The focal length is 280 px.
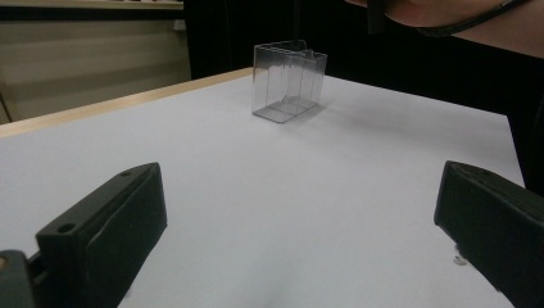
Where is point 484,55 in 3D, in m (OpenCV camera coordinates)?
(0.583, -0.267, 0.752)

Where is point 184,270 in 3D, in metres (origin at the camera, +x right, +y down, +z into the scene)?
(-0.057, 0.077, 0.182)

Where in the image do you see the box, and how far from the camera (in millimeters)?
(289, 90), 385 millimeters

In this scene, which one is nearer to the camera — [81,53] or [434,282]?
[434,282]

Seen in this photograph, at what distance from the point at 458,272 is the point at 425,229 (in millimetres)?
43

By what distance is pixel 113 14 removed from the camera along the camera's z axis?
3.446ft

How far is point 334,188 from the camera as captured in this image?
278 mm

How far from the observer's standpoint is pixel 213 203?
0.24m

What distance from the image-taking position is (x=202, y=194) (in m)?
0.25

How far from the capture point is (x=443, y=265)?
20.7 centimetres

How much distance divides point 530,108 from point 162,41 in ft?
5.61

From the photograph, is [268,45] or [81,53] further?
[81,53]

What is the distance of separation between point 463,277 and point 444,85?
796 mm

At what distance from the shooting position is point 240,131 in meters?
0.37

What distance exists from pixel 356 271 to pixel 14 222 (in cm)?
25.2

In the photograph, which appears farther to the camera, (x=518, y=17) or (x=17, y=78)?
(x=17, y=78)

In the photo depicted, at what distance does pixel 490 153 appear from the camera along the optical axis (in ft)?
1.26

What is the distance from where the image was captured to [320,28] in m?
1.05
